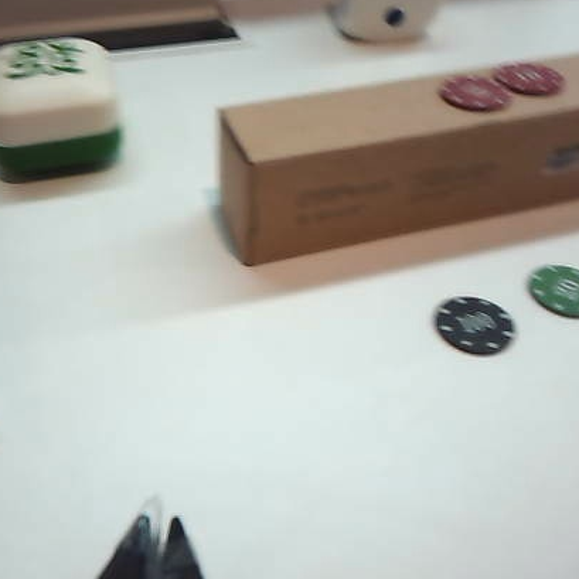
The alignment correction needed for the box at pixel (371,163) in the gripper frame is 0.087 m to the right and 0.029 m down.
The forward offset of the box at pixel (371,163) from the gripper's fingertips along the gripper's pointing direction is 0.265 m.
